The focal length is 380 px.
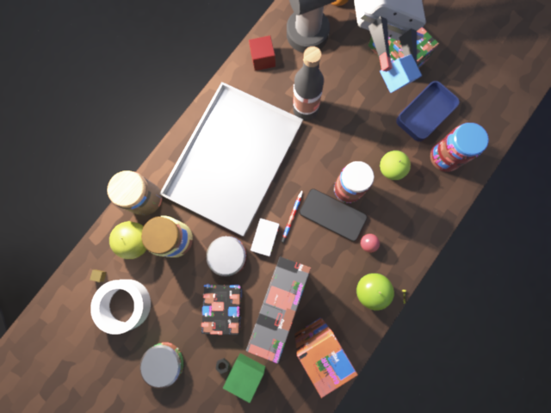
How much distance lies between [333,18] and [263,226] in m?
0.55

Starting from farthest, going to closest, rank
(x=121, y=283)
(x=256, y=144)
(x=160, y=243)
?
(x=256, y=144)
(x=121, y=283)
(x=160, y=243)

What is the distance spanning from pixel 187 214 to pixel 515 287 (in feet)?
4.95

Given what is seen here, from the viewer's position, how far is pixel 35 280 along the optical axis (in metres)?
1.70

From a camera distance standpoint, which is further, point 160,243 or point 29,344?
point 29,344

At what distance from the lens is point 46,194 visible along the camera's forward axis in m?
1.77

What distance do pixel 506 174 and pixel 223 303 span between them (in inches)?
60.41

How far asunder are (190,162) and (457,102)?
0.63 meters

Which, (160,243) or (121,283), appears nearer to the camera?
(160,243)

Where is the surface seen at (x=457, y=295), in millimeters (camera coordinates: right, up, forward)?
(794, -389, 1643)

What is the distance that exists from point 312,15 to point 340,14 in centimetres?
16.2

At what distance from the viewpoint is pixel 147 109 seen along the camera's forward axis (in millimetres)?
1826

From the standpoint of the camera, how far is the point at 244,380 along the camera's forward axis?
0.74 meters

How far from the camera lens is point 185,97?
183.1cm

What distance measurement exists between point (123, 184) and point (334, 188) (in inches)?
17.71

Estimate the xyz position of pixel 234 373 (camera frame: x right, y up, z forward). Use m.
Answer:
(-0.081, -0.331, 0.744)

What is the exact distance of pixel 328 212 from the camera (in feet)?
2.77

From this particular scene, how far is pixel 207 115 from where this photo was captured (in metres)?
0.89

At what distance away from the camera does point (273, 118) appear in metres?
0.89

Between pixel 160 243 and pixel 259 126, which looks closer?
pixel 160 243

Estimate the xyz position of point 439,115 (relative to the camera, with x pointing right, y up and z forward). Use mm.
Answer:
(383, 212, 881)

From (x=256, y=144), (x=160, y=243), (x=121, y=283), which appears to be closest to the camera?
(x=160, y=243)

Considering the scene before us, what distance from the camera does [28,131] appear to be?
182.4cm
